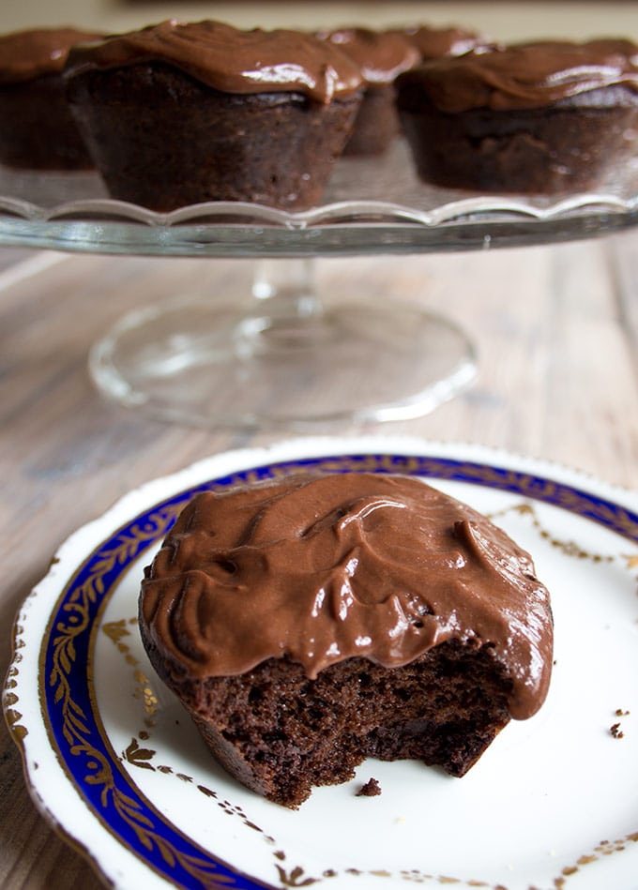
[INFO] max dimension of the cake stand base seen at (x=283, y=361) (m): 0.115
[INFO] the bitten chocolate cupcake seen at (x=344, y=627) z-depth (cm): 23.2
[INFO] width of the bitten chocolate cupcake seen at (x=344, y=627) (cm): 7.4
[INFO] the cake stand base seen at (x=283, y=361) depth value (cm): 39.8
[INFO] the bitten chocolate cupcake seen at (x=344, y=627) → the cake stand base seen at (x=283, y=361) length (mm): 176
